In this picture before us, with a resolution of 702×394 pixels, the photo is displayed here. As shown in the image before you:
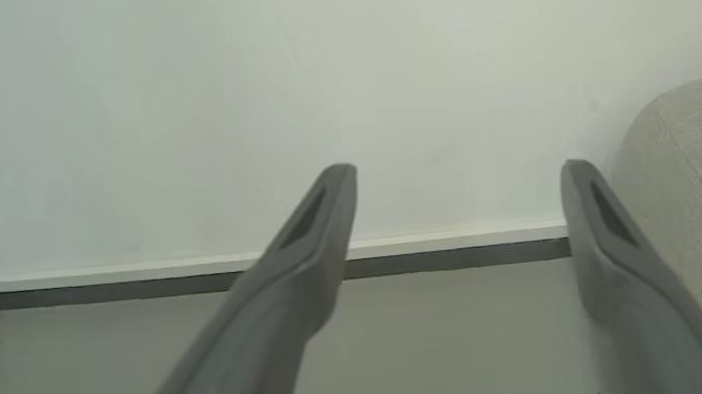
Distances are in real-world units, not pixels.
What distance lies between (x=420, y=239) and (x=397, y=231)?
1.41 inches

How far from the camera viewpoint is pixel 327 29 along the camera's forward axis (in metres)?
0.621

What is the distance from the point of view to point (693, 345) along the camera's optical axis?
0.063 meters

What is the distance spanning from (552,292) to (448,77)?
346 mm

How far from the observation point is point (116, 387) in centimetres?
80.5

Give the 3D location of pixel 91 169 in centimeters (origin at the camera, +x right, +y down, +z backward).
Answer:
(-34.4, -3.9, -80.2)

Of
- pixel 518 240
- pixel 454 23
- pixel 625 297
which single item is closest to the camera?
pixel 625 297

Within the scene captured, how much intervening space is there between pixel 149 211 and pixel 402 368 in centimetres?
42.4

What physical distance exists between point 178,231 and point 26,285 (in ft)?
0.933

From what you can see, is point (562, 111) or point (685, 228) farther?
point (562, 111)

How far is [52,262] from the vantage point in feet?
3.009

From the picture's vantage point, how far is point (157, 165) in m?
0.778

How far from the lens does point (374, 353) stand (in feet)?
2.381

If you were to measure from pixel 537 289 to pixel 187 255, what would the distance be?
526 mm

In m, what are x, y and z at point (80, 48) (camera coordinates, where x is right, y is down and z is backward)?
(-0.317, -0.180, -0.700)

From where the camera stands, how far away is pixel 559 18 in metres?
0.553

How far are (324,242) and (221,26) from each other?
23.92 inches

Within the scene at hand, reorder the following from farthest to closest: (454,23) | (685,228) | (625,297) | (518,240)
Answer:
(518,240) → (454,23) → (685,228) → (625,297)

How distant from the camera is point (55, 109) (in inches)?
29.78

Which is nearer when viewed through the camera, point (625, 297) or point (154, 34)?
point (625, 297)

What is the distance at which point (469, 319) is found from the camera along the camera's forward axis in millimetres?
723

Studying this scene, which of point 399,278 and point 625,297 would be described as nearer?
point 625,297

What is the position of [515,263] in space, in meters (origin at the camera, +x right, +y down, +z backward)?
(0.250, 0.104, -0.772)
